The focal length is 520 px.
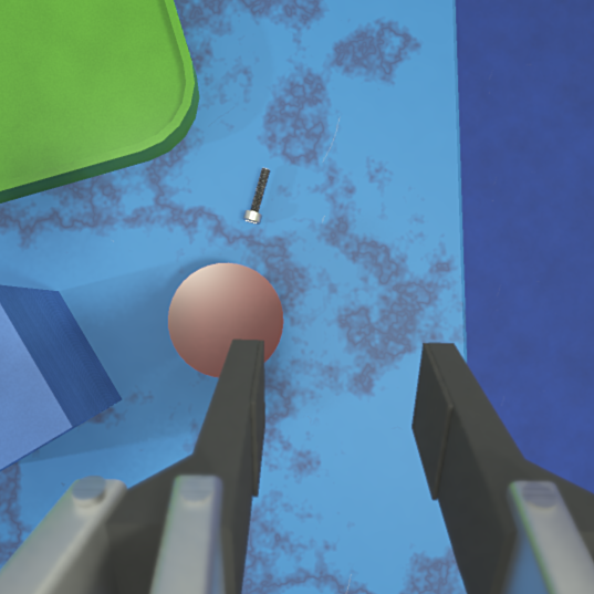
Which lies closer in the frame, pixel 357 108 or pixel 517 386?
pixel 357 108

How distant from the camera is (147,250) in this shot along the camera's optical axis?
21.8 centimetres

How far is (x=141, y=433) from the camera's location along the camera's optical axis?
0.707 ft

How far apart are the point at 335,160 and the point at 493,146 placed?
91.1 centimetres

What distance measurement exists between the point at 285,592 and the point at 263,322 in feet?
0.375

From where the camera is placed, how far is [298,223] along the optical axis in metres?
0.221

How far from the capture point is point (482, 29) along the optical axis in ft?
3.371

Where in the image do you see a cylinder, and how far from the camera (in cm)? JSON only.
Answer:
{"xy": [222, 314], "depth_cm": 19.7}

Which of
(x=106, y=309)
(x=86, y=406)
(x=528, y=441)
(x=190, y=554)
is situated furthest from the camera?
(x=528, y=441)

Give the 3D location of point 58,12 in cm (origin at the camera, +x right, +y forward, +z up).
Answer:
(-10.0, 21.7, 11.9)

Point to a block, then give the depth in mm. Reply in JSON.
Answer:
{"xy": [38, 374], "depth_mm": 164}

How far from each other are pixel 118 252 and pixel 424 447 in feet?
0.508

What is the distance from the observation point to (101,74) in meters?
0.217

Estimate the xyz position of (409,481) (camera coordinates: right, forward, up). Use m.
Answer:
(0.047, 0.219, -0.078)

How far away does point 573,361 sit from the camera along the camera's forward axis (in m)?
1.011

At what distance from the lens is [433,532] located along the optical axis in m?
0.218

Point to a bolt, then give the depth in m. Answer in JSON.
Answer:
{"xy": [258, 198], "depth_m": 0.215}

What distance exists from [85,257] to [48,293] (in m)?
0.022

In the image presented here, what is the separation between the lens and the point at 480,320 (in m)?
1.008

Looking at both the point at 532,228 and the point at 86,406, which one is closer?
the point at 86,406
